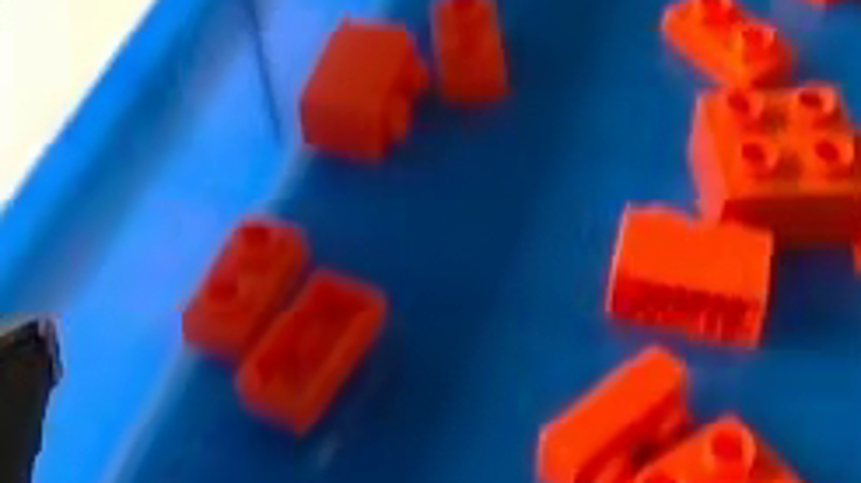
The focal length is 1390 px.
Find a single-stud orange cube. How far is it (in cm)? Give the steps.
Location: (260, 257)
Edges: (203, 348), (286, 223)
Span in pixels = √((286 − 203)² + (348 − 223)²) = 150 px
Physical span ≈ 3.0 cm
Depth = focal length × physical span ÷ span in pixels = 1390 × 3.0 ÷ 150 = 27.8 cm
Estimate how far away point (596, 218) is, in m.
0.293
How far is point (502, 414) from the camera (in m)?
0.261
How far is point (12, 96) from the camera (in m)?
0.321
